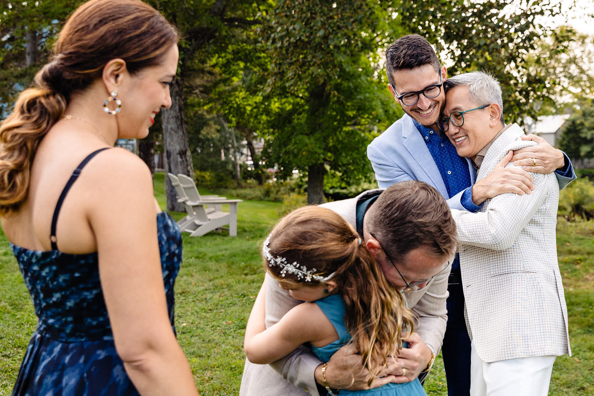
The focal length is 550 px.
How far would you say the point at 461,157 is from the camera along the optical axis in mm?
2909

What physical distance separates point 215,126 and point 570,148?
23345 millimetres

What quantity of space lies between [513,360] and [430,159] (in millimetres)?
1093

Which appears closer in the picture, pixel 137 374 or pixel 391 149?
pixel 137 374

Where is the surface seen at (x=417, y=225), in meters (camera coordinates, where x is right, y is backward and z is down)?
(0.41, -1.83, 0.09)

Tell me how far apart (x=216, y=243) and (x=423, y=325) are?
8.66 metres

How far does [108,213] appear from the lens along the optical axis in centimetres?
131

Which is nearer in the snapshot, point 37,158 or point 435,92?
point 37,158

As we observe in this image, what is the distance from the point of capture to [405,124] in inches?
120

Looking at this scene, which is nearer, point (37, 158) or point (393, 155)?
point (37, 158)

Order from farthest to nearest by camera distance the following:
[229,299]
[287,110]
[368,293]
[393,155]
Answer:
[287,110] → [229,299] → [393,155] → [368,293]

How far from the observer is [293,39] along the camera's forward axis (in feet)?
27.9

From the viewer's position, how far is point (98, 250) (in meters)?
1.33

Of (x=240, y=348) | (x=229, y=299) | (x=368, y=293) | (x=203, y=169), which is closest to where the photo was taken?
(x=368, y=293)

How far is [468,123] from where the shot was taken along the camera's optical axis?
8.71 feet

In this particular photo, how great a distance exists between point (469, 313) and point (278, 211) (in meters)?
15.3

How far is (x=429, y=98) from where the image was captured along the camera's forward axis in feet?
8.84

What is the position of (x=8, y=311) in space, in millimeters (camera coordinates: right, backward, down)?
(-3174, -6141, 1251)

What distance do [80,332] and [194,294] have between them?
232 inches

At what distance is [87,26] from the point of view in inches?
57.1

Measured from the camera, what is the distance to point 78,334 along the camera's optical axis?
4.94 feet

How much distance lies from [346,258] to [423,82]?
1.26 meters

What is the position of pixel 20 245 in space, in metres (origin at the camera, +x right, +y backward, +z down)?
(-0.74, -1.50, 0.13)
